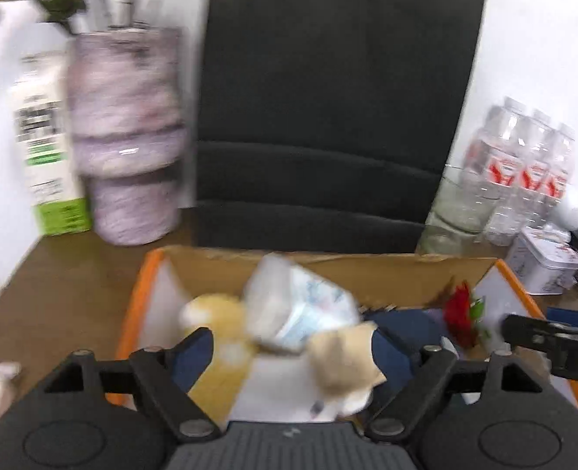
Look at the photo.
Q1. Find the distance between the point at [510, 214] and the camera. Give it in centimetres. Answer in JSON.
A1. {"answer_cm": 41.3}

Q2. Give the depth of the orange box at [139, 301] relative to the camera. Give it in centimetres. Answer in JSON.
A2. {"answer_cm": 19.6}

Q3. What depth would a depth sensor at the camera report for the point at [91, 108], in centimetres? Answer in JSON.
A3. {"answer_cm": 24.8}

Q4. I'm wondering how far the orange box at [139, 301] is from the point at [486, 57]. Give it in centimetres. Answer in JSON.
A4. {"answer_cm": 47.3}

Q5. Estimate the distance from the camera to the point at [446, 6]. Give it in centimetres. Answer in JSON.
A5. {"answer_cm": 21.6}

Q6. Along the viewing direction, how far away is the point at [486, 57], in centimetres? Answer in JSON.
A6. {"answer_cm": 32.7}

